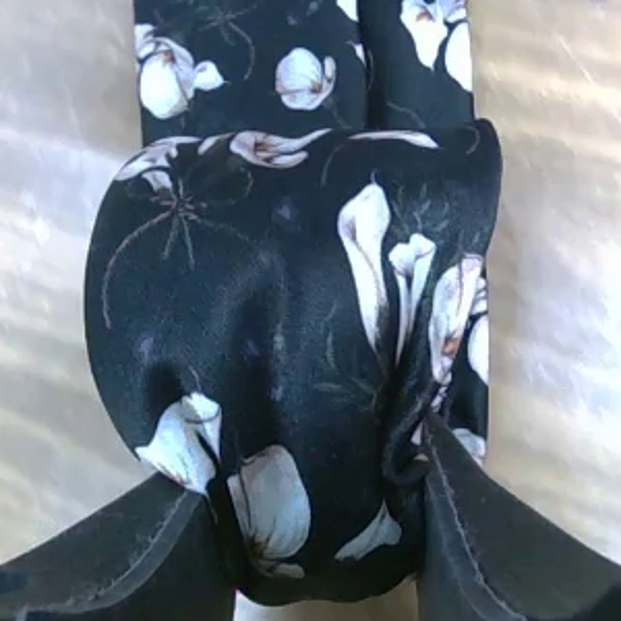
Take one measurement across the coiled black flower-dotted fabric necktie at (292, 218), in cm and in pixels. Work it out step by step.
Physical span: about 5.5 cm
Edge pixels: (102, 208), (490, 229)
Span in the image = sqrt((490 - 102)^2 + (229 - 208)^2) = 389 px
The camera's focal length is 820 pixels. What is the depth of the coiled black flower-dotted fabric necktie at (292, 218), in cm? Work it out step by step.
Depth = focal length * physical span / span in the image = 820 * 5.5 / 389 = 11.6 cm
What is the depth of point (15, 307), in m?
0.174
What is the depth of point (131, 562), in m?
0.083
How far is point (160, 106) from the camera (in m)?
0.164
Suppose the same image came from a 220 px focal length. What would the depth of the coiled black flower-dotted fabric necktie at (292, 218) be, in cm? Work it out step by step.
Depth = focal length * physical span / span in the image = 220 * 5.5 / 389 = 3.1 cm
